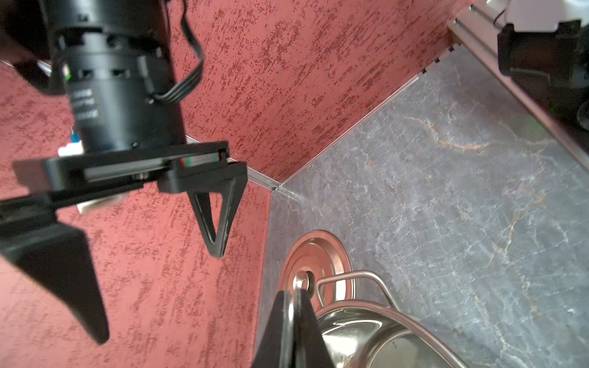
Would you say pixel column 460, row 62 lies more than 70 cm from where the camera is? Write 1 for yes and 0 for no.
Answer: 0
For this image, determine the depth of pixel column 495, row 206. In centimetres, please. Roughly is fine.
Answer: 29
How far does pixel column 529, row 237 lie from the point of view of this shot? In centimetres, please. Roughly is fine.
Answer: 25
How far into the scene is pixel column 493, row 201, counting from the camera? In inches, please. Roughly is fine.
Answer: 12
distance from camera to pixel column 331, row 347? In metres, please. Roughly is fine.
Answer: 0.28
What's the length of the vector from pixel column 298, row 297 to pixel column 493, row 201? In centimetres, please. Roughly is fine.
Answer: 35
